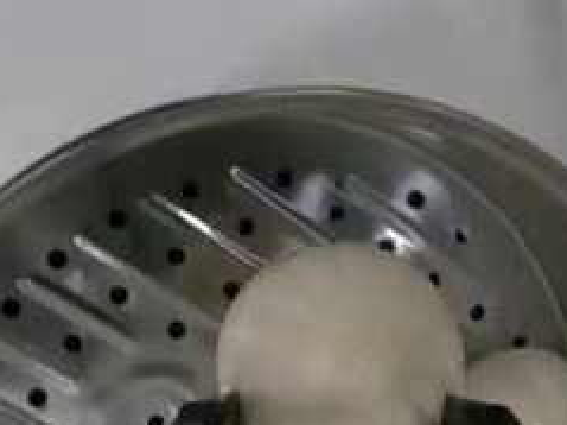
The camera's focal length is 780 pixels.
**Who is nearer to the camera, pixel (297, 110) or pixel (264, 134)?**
pixel (297, 110)

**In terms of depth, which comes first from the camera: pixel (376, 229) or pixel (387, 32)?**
pixel (376, 229)

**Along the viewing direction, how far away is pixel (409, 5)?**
approx. 45.3 centimeters

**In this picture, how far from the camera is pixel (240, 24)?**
approx. 42.9 centimeters

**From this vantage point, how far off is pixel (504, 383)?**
approx. 29.6 centimeters

